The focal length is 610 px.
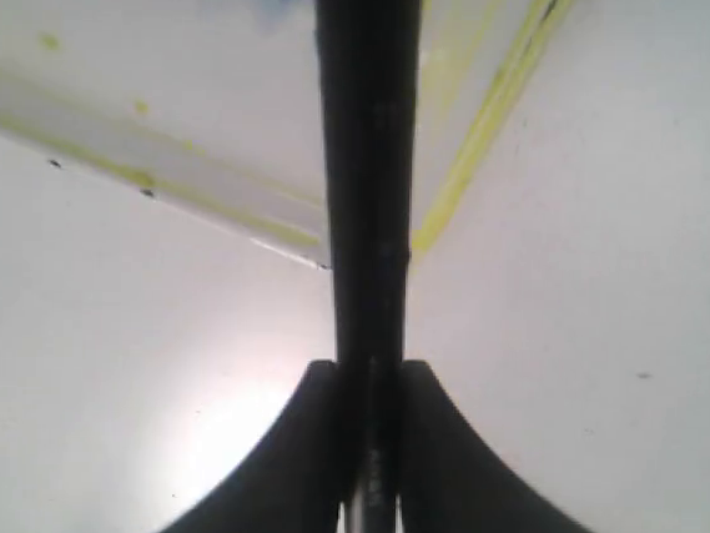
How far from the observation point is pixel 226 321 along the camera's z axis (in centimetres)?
26.8

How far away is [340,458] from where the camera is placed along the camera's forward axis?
107 millimetres

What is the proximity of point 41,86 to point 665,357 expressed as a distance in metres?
0.23

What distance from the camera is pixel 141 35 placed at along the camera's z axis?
186 millimetres

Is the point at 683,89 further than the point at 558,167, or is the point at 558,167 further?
the point at 558,167

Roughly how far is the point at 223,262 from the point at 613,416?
0.16 m

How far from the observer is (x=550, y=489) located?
28.1 centimetres

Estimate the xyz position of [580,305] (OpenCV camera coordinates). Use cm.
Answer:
(7.8, 1.3, 21.2)

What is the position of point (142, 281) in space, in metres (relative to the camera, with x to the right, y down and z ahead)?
(-0.091, 0.006, 0.266)

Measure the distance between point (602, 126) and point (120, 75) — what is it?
0.488 feet

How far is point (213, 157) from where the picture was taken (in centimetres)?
21.1

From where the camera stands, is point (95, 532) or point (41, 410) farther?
point (95, 532)

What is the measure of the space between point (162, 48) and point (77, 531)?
0.43 meters

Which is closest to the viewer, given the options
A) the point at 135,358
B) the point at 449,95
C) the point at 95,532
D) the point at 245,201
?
the point at 449,95

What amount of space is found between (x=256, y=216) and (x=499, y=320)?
9.7 cm

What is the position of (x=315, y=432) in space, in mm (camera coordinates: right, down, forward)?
(-6, 24, 91)

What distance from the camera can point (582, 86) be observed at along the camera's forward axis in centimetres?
16.3

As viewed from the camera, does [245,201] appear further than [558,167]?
Yes

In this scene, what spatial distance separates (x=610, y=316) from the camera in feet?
0.70

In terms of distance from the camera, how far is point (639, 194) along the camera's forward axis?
0.18 metres

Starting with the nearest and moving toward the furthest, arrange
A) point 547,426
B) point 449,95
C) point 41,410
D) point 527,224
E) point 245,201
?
point 449,95 → point 527,224 → point 245,201 → point 547,426 → point 41,410

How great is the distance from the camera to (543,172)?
184 mm

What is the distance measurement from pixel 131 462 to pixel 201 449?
62 mm
